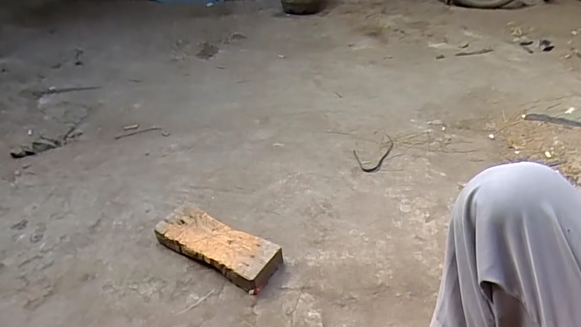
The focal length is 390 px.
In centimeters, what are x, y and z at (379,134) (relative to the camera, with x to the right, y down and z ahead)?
(28.8, -9.2, 125.5)

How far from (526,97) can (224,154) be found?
113.5 centimetres

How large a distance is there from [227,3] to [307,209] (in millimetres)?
1405

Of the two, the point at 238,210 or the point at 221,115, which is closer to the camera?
the point at 238,210

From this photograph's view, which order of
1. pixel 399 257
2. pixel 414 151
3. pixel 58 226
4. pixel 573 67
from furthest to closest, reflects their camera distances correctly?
pixel 573 67 → pixel 414 151 → pixel 58 226 → pixel 399 257

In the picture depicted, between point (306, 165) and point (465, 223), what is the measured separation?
0.756m

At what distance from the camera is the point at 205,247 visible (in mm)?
862

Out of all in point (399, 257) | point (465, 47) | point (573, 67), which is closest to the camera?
point (399, 257)

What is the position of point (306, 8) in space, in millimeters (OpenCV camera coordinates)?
(83, -767, 1974)

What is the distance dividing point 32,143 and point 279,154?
2.586 feet

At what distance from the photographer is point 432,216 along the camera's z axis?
3.168ft

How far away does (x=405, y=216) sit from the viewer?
0.968m

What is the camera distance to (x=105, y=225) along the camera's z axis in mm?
986

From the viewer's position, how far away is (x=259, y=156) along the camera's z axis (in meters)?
1.174

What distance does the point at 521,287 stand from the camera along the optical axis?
0.366 meters

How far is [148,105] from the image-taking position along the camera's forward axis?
1436mm

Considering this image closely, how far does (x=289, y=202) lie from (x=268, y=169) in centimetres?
14.1

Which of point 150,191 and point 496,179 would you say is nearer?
point 496,179

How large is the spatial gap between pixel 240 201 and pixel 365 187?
1.108 ft

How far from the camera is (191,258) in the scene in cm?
88.7

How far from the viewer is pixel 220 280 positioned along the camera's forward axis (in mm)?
850

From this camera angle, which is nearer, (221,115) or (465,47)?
(221,115)

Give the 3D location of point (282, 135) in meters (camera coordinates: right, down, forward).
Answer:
(-0.024, -0.089, 1.262)
